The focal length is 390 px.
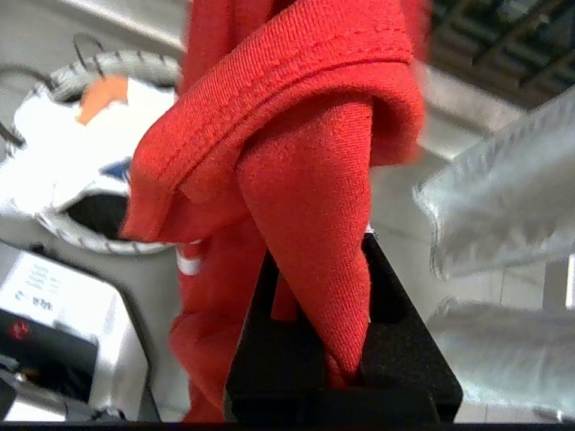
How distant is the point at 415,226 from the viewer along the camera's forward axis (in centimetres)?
94.4

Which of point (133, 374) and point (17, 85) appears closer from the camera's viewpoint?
point (133, 374)

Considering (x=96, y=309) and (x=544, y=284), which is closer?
(x=96, y=309)

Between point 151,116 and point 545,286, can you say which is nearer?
point 151,116

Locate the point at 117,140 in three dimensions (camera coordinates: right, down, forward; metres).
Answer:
(-0.269, -0.119, 0.606)

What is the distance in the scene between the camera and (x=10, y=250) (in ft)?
2.071

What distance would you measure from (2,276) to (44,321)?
102mm

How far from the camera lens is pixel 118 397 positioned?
586mm

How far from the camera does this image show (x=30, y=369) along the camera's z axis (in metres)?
0.577

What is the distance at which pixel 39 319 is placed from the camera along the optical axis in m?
0.609

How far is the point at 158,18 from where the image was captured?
90.7 centimetres

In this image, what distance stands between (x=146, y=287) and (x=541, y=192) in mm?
691

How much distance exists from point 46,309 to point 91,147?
0.274 meters

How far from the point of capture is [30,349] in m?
0.588

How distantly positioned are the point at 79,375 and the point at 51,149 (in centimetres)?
35.6

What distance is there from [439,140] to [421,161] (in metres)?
0.065

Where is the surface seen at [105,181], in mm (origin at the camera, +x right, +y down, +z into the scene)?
(-284, -53, 594)

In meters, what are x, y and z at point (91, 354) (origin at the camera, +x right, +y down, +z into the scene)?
(-0.315, 0.222, 0.609)

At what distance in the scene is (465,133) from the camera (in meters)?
0.900

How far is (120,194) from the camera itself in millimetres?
618

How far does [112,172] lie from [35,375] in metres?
0.331
